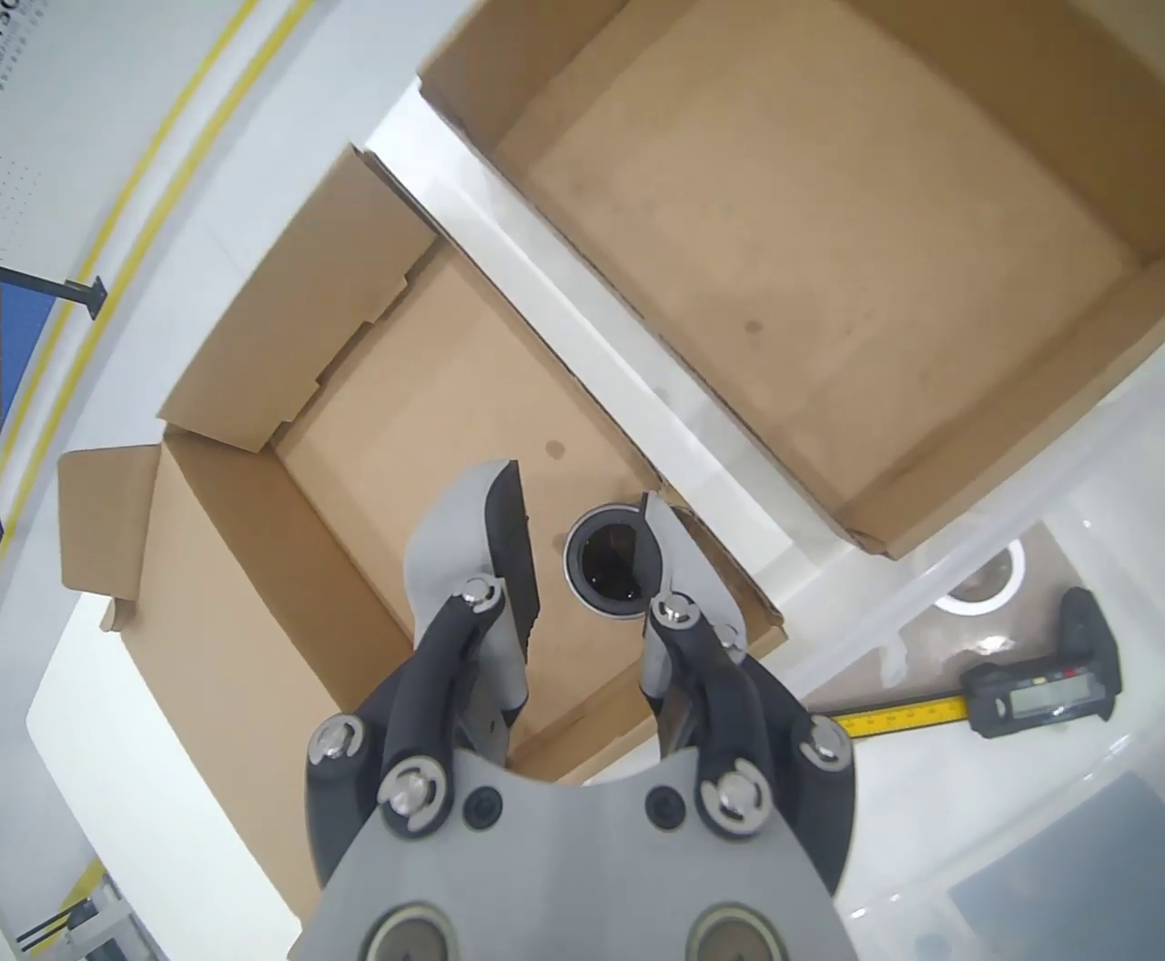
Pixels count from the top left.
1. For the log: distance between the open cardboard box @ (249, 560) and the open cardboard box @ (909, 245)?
41 cm.
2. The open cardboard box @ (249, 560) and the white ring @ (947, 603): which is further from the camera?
The open cardboard box.
